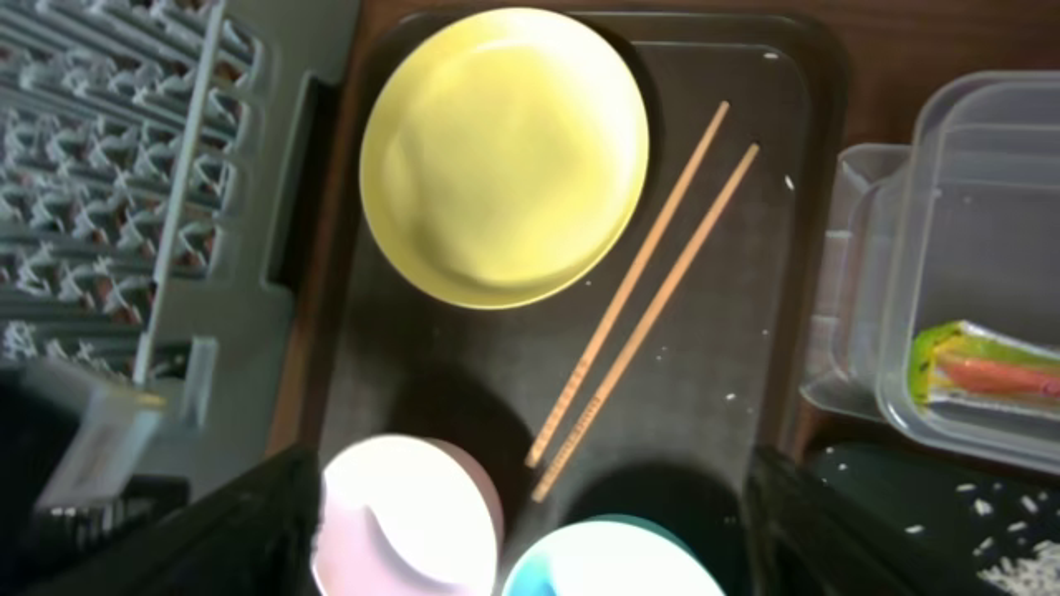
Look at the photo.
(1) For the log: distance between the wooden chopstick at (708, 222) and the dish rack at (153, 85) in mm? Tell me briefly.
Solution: Estimated: 432 mm.
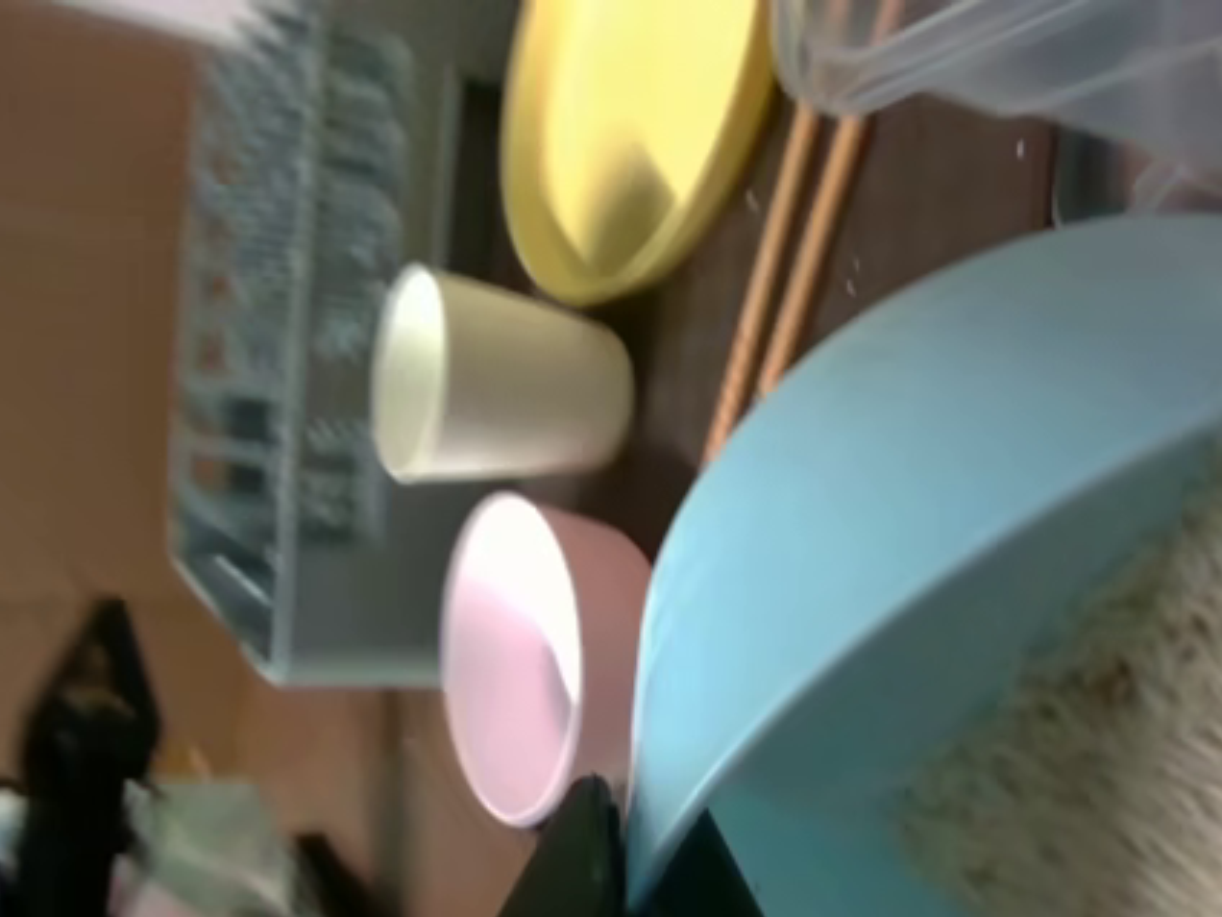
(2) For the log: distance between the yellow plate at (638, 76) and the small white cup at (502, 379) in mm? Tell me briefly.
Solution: Estimated: 139 mm.
